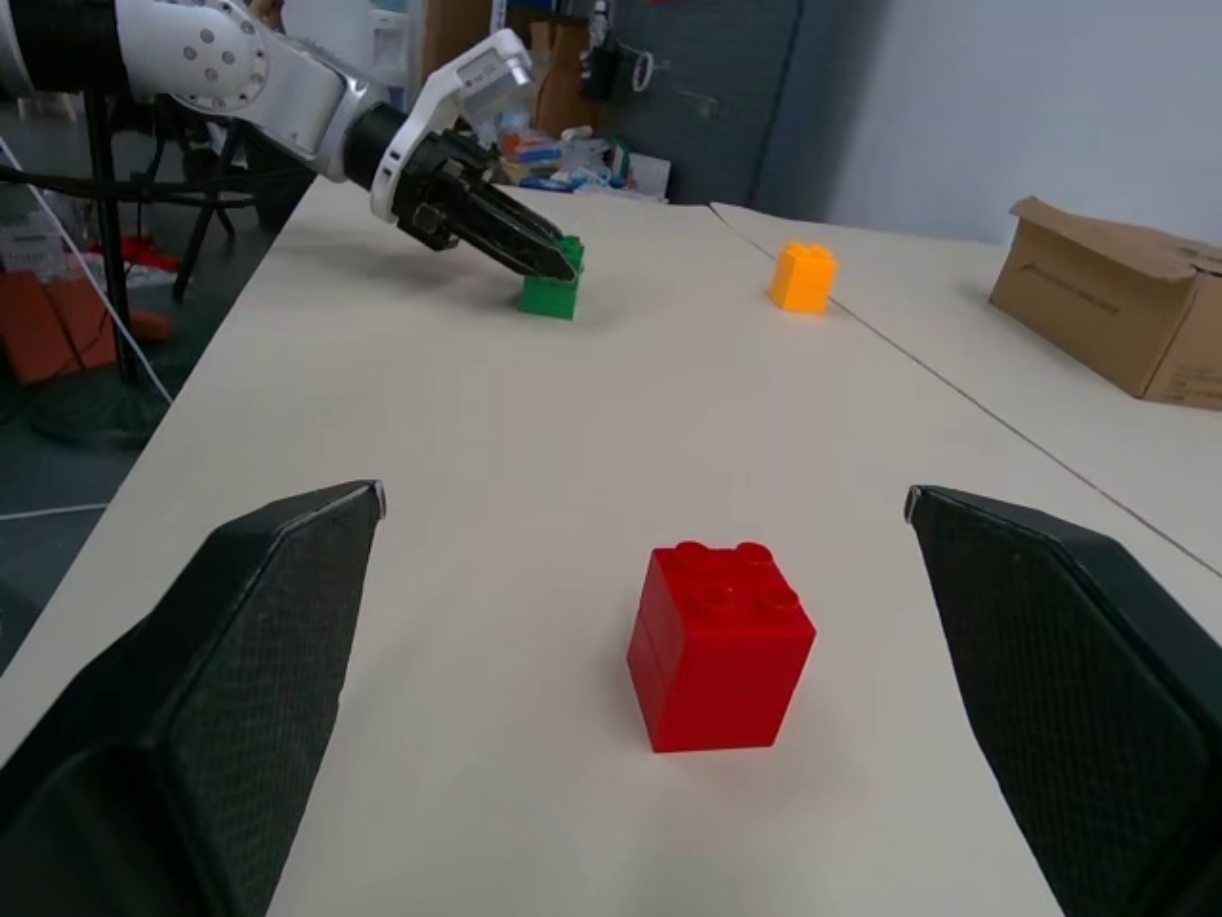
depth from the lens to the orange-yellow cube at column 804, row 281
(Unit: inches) It's about 20.0 inches away.
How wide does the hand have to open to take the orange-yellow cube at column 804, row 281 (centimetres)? Just about 3.7 centimetres.
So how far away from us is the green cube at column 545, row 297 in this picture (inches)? The camera is 16.3 inches from the green cube at column 545, row 297.
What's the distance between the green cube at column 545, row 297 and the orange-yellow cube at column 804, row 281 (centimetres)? I get 19.3 centimetres.
